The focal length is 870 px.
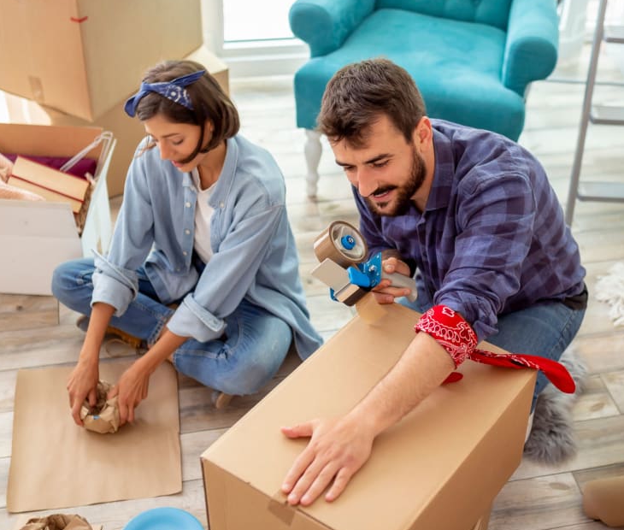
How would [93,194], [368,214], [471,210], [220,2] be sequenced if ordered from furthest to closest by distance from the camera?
1. [220,2]
2. [93,194]
3. [368,214]
4. [471,210]

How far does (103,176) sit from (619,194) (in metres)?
1.52

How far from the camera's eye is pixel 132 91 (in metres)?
2.57

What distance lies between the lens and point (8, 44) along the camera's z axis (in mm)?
2442

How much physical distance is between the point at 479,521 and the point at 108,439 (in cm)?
90

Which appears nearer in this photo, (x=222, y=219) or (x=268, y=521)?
(x=268, y=521)

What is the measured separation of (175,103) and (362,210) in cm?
44

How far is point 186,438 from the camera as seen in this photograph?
6.54 feet

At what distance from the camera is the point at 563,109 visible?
335 centimetres

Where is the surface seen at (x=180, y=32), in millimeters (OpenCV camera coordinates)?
(-417, -737, 2744)

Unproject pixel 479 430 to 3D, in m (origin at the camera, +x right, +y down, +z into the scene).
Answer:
(0.24, 0.24, 1.27)

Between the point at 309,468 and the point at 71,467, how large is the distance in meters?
0.89

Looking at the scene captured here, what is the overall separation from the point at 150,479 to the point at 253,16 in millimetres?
2203

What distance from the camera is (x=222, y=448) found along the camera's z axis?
125 cm

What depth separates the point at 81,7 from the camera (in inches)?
88.8

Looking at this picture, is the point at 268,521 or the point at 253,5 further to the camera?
the point at 253,5

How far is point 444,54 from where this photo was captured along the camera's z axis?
8.62 ft

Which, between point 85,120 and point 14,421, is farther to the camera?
point 85,120

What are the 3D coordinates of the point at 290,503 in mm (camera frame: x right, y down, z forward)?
(-30, 322, 1168)

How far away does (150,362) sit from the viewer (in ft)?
6.26

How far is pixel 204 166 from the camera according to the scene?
6.19 feet

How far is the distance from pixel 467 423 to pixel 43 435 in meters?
1.10

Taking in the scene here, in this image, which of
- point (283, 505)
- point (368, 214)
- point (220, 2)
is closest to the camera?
point (283, 505)
